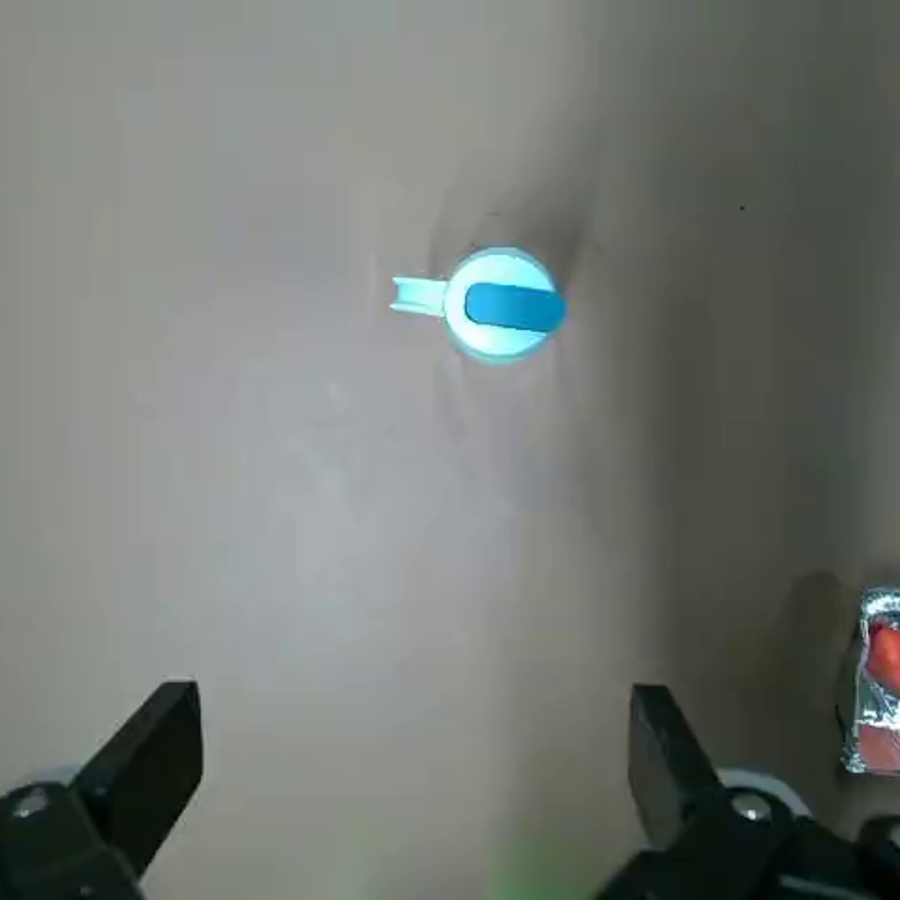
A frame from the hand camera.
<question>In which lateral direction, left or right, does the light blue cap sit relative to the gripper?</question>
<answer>Right.</answer>
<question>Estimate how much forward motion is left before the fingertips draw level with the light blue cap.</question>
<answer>9.8 in forward.</answer>
